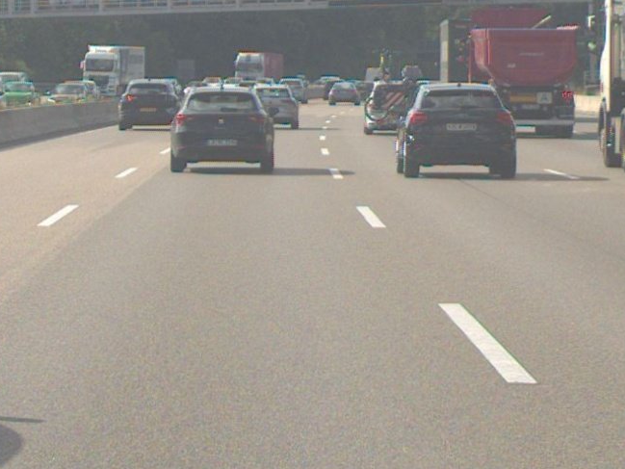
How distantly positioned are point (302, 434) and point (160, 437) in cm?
62

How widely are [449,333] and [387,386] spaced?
10.5ft

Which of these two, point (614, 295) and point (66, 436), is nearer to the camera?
point (66, 436)

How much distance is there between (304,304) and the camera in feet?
73.2

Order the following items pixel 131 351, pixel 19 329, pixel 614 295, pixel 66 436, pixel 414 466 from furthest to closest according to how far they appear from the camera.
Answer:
1. pixel 614 295
2. pixel 19 329
3. pixel 131 351
4. pixel 66 436
5. pixel 414 466

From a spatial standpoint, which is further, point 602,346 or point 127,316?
point 127,316

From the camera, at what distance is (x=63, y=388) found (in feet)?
53.7

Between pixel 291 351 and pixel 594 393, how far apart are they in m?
2.91

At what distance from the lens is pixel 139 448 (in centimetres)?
1372

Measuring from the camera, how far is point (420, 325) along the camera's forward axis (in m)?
20.4

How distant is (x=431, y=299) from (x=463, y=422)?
8084 mm

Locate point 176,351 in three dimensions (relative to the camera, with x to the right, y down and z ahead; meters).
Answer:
(-0.76, 0.65, 18.56)

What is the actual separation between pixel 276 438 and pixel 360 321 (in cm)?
686

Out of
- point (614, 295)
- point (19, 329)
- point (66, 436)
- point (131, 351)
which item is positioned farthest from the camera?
point (614, 295)

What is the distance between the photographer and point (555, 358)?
711 inches

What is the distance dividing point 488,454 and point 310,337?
5.96m

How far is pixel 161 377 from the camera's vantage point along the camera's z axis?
16882mm

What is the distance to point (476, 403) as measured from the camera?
15550mm

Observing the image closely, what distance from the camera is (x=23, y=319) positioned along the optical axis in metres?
21.0

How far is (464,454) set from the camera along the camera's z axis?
13.5 m

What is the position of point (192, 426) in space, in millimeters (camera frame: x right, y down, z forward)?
(-529, 832, 14497)

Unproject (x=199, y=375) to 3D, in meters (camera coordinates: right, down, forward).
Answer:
(-0.59, 0.72, 17.13)
